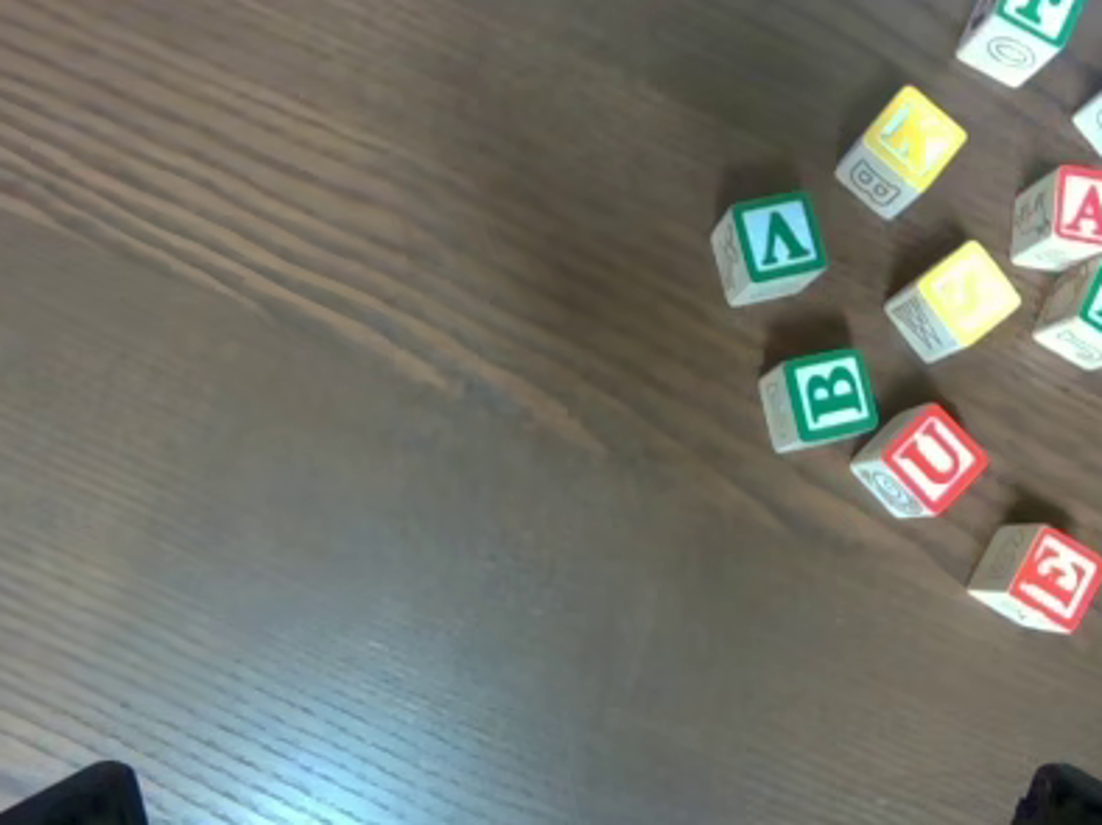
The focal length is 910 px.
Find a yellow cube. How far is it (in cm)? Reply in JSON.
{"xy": [963, 297], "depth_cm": 32.9}
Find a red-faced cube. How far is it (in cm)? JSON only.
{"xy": [918, 465], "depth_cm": 32.3}
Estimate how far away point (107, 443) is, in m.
0.328
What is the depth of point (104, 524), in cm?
32.7
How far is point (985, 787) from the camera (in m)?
0.349
